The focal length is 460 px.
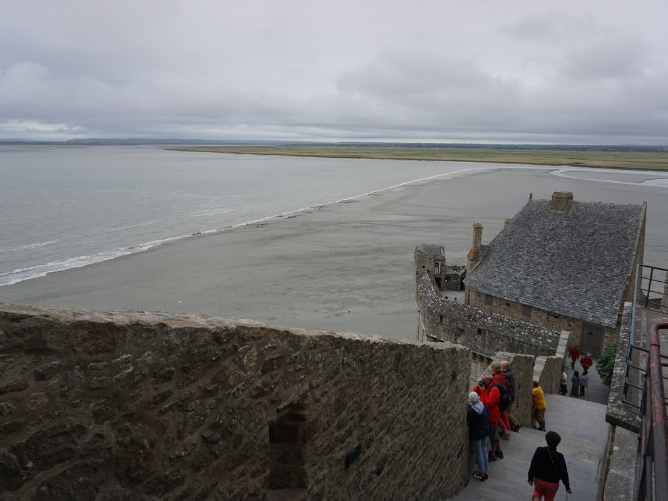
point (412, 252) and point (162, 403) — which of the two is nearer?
point (162, 403)

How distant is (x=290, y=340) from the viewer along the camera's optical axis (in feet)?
10.4

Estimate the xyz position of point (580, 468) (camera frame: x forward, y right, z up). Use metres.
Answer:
(7.22, 3.83, -3.40)

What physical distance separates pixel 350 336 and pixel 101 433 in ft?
7.01

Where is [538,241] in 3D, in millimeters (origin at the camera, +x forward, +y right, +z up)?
(23064, 10152, 447)

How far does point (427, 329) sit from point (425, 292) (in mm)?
1748

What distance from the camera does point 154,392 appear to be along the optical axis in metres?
2.40

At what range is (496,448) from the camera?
7.43 m

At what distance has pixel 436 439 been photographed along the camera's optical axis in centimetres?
582

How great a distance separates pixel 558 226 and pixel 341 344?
74.1 feet

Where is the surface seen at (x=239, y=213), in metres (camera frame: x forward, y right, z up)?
(54.73, -11.19, 4.33)

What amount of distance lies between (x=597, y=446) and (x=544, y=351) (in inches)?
288

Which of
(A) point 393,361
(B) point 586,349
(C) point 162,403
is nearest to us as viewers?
(C) point 162,403

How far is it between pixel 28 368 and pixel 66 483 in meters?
0.60

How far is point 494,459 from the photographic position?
24.3 feet

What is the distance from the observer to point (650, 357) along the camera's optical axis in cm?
323

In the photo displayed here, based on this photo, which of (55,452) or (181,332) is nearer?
(55,452)

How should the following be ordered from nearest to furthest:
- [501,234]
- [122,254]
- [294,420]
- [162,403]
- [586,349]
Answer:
1. [162,403]
2. [294,420]
3. [586,349]
4. [501,234]
5. [122,254]

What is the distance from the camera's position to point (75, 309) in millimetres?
2164

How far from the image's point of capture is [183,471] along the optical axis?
2.59 meters

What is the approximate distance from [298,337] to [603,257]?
21419 millimetres

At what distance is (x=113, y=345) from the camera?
2.19 meters

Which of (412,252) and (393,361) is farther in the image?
(412,252)
